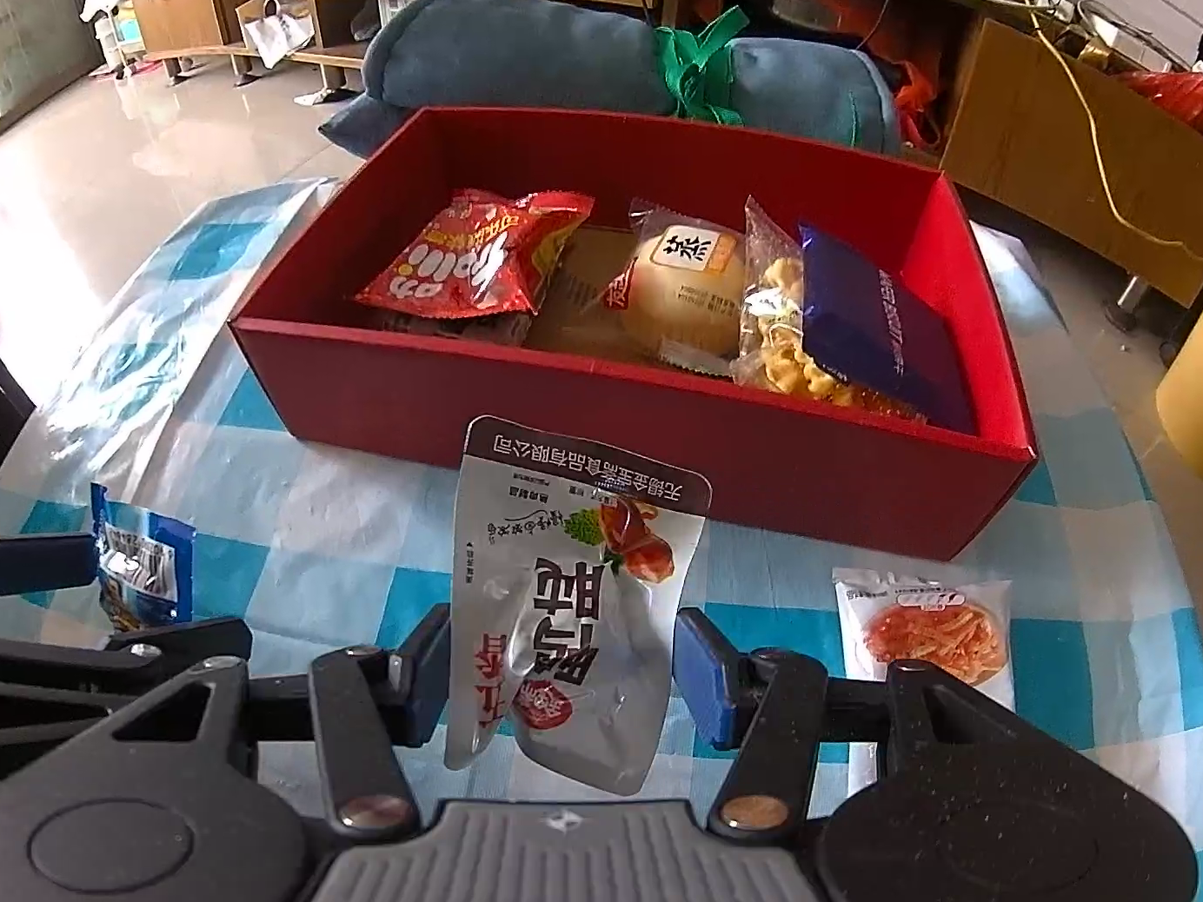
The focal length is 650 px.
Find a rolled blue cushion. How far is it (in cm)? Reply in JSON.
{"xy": [558, 58], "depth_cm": 33.9}
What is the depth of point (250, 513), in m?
0.244
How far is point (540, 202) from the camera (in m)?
0.266
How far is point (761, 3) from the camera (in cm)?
69.0
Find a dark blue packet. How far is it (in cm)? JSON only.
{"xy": [880, 328], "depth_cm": 20.2}
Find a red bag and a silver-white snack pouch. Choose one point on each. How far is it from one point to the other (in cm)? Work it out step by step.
Red bag: pixel (475, 262), depth ~ 25.6 cm
Silver-white snack pouch: pixel (575, 606), depth ~ 13.6 cm
Difference in the image plane ~ 12.1 cm
Depth difference = 25.6 - 13.6 = 12.0 cm
Straight-line distance = sqrt(difference in the image plane**2 + depth difference**2) = sqrt(12.1**2 + 12.0**2) = 17.0 cm
